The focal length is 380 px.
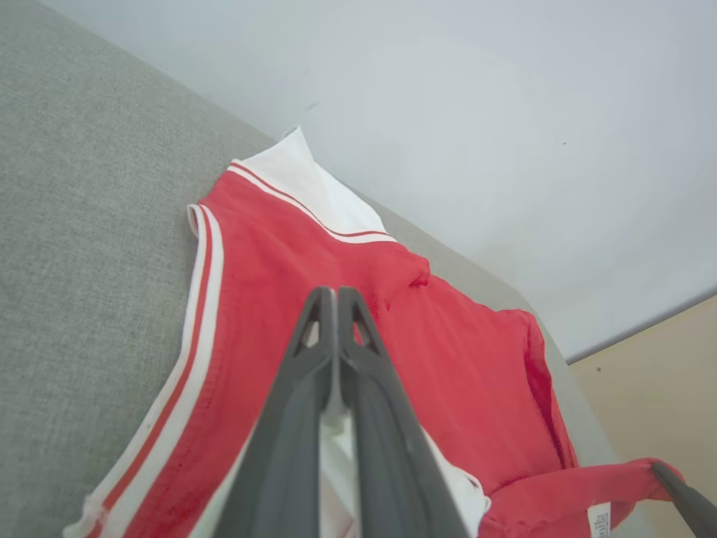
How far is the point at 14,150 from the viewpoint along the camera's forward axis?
151mm

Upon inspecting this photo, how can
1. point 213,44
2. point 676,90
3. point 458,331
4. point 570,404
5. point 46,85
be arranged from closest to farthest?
point 46,85 < point 458,331 < point 213,44 < point 570,404 < point 676,90

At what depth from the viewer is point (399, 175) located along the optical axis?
636mm

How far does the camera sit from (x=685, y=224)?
36.74 inches

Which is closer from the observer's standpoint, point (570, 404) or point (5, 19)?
point (5, 19)

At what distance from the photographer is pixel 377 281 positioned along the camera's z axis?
277mm

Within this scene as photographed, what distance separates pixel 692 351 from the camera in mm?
1380

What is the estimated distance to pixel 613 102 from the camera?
2.031 feet

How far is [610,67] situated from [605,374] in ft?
4.383

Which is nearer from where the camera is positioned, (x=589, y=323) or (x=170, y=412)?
(x=170, y=412)

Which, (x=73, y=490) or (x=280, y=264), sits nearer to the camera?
(x=73, y=490)

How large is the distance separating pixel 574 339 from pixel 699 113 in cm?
86.4

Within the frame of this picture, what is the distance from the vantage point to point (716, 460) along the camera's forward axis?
1282 mm

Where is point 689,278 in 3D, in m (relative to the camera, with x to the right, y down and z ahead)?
(0.970, 0.029, 1.180)

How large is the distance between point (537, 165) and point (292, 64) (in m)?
0.456

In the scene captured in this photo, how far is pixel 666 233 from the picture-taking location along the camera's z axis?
95.0 cm

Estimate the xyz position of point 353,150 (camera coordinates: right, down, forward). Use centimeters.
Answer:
(-0.8, -18.4, 58.0)

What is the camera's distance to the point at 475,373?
1.071 ft

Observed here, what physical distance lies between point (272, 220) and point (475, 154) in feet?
1.610

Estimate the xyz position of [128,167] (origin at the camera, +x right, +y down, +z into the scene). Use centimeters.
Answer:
(-12.6, -5.6, 19.3)

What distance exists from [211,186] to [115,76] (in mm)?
110

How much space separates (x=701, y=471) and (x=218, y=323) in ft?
5.748

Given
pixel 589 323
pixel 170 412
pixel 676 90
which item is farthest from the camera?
pixel 589 323
